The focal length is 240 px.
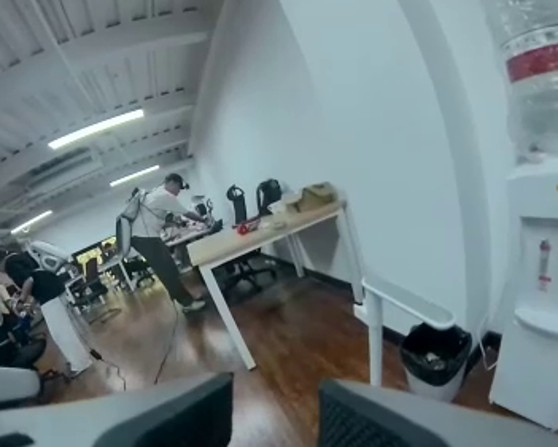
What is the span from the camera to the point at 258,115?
2.135 meters

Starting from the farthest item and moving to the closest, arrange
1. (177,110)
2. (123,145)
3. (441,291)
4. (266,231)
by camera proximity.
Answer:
(123,145)
(177,110)
(266,231)
(441,291)

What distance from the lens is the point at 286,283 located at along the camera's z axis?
7.871 feet

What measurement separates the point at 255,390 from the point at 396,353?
0.777 meters

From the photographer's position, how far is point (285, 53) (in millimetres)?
1482

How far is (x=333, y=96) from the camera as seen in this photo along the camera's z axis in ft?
3.204

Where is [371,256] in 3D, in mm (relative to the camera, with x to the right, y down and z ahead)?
(448, 155, 1108)

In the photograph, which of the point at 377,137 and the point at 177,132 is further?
the point at 177,132

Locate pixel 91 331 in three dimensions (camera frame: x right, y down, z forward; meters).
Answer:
(-2.760, 1.501, 2.725)

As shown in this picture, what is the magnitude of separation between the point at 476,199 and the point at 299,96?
1255mm

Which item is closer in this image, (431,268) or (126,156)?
(431,268)

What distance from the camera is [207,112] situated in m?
3.452

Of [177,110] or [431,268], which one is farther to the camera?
[177,110]

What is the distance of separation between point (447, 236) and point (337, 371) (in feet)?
2.766

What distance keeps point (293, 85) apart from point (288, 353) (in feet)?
5.767

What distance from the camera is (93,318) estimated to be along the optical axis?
3281 mm

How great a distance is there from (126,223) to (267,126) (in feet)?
5.560

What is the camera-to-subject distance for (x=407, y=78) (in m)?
0.661

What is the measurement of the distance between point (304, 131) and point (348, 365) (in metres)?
1.500

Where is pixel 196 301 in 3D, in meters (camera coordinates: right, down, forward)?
(-0.909, 0.838, 2.435)

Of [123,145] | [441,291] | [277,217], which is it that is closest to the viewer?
[441,291]

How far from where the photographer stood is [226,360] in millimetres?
1427

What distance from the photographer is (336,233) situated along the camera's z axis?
5.702 ft
